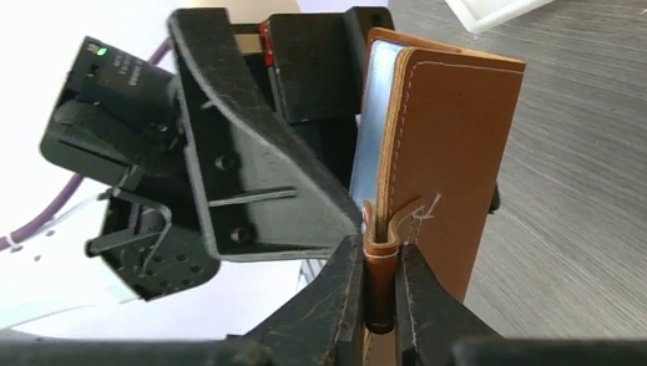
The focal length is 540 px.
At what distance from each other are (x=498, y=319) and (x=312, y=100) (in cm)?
21.1

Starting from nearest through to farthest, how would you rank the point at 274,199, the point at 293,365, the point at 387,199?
the point at 293,365 < the point at 387,199 < the point at 274,199

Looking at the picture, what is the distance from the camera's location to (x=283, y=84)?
233 millimetres

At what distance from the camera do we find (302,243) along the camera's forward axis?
7.62 inches

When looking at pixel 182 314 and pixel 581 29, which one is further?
pixel 182 314

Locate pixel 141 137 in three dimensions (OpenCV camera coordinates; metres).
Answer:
(-0.094, -0.024, 0.296)

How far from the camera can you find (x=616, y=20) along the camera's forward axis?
11.16 inches

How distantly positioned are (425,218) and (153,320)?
76.7 cm

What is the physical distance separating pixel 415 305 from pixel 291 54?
167 millimetres

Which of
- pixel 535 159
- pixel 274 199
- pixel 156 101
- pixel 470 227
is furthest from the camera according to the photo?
pixel 535 159

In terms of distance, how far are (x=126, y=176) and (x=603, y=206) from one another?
26.0 centimetres

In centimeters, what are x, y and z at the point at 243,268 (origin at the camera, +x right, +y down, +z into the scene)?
(-11.8, 13.0, 84.0)

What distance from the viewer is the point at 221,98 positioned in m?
0.197

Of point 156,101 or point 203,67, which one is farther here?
point 156,101

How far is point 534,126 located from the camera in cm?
34.2

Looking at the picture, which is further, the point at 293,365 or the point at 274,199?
the point at 274,199

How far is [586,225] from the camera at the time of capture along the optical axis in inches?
11.22

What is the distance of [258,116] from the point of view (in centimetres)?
19.7

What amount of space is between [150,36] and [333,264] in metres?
0.632

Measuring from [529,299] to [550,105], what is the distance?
0.408 feet

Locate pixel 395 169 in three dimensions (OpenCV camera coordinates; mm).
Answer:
(19, -3, 135)

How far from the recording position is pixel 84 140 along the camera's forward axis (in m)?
0.289

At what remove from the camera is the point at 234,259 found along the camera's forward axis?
0.712 ft
